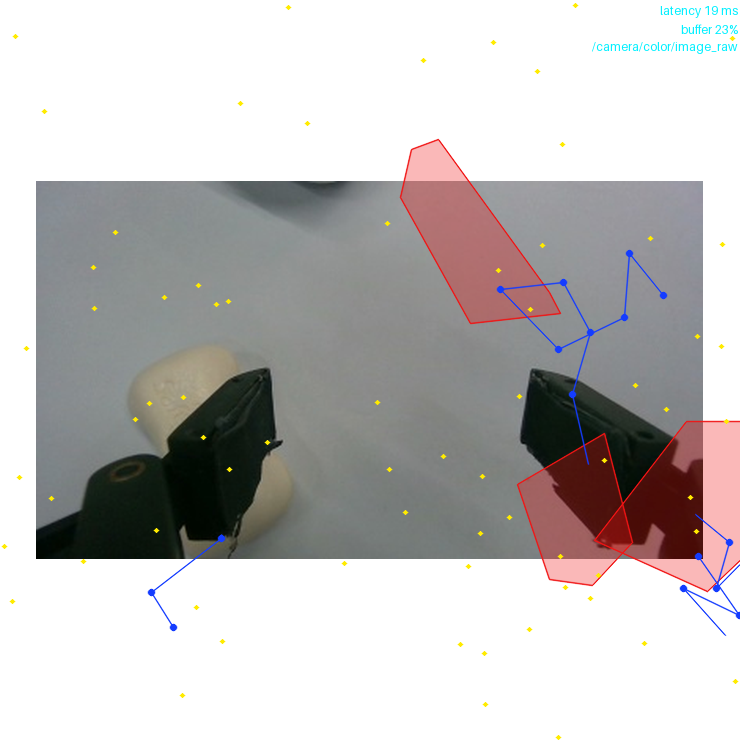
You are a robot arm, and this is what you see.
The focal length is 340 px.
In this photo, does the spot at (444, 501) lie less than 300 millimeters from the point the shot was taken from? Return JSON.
{"answer": true}
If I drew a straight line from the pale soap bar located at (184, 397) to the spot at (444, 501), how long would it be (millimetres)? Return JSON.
{"answer_mm": 131}
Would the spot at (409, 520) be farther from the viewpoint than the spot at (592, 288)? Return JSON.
{"answer": false}
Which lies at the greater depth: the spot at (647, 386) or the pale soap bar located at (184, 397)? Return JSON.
{"answer": "spot at (647, 386)"}
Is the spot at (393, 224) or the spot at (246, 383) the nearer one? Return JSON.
{"answer": "spot at (246, 383)"}
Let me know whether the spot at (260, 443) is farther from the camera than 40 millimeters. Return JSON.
{"answer": true}
